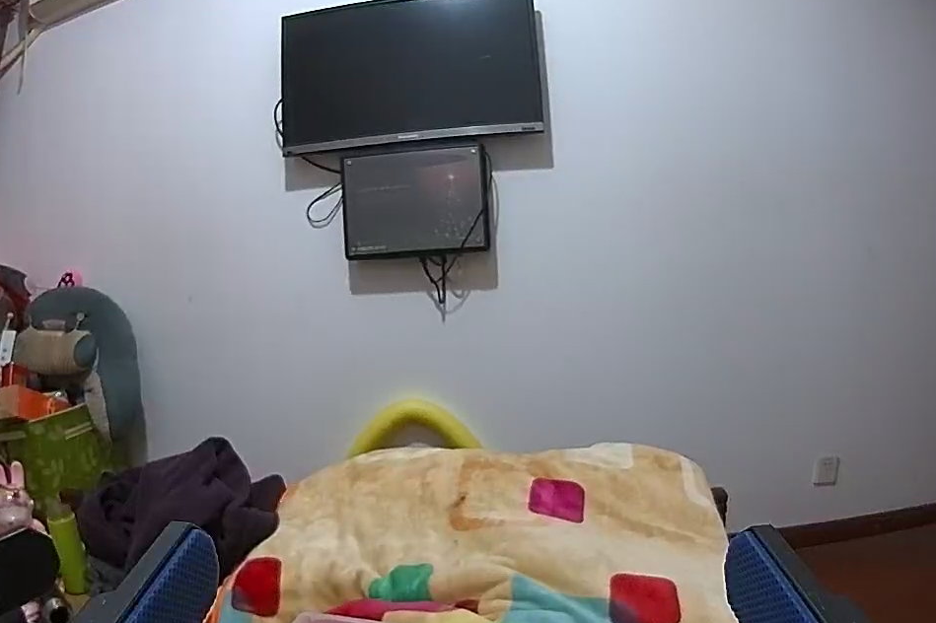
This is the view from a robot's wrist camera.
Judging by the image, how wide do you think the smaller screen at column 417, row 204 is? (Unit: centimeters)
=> 38.1 centimeters
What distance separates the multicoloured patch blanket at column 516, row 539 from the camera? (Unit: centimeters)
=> 77.7 centimeters
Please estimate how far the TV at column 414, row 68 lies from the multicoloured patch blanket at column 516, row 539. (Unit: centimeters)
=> 127.4 centimeters
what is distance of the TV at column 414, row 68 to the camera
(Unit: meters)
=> 1.503 meters
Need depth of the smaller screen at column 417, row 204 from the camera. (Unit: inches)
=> 61.4 inches
